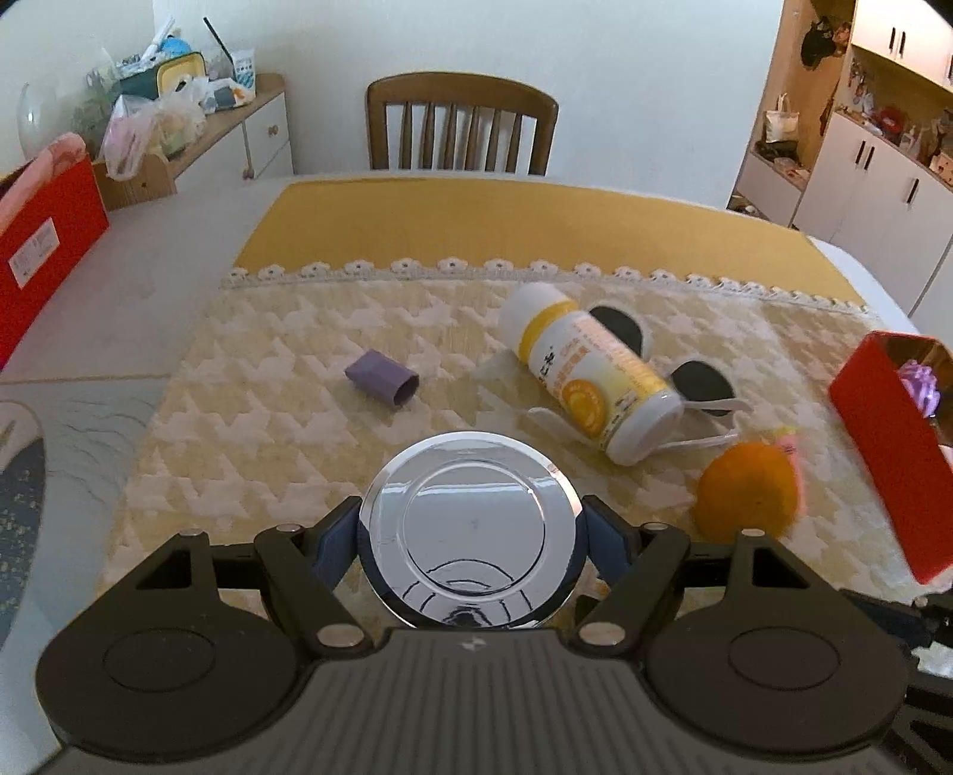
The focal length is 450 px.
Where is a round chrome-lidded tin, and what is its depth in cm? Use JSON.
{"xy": [471, 531], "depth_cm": 12.9}
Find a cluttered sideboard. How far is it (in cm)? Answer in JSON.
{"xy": [239, 129], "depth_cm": 59.9}
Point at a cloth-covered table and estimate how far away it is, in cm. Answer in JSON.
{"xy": [536, 227], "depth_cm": 36.7}
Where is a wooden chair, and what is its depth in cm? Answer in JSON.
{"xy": [460, 89], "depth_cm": 81.6}
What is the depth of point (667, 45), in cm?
77.4
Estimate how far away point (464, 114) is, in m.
0.897
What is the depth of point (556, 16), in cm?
73.8
